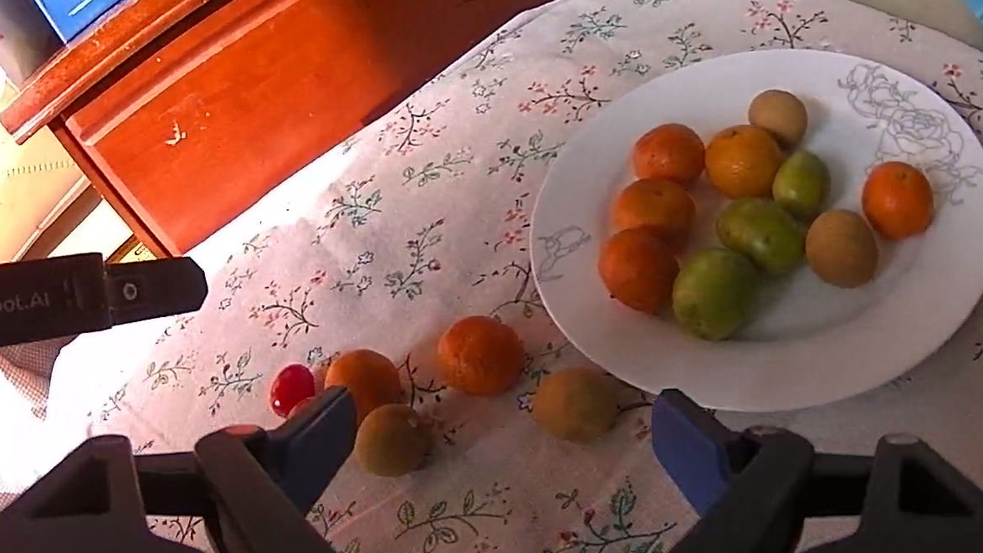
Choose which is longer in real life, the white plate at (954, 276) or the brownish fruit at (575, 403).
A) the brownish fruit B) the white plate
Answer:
B
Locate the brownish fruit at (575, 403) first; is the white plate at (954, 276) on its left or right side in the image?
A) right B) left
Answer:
A
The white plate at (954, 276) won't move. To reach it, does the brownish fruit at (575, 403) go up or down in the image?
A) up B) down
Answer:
A
